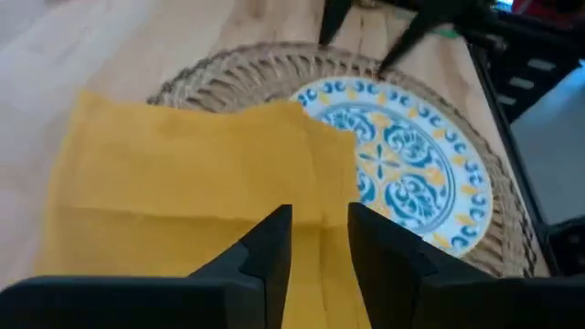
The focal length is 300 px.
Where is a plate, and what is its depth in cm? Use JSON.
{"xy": [423, 177], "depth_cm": 27.6}
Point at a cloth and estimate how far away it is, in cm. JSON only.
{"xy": [174, 176], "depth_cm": 23.8}
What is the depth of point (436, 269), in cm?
6.0
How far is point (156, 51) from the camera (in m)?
0.32
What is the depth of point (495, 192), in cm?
29.6
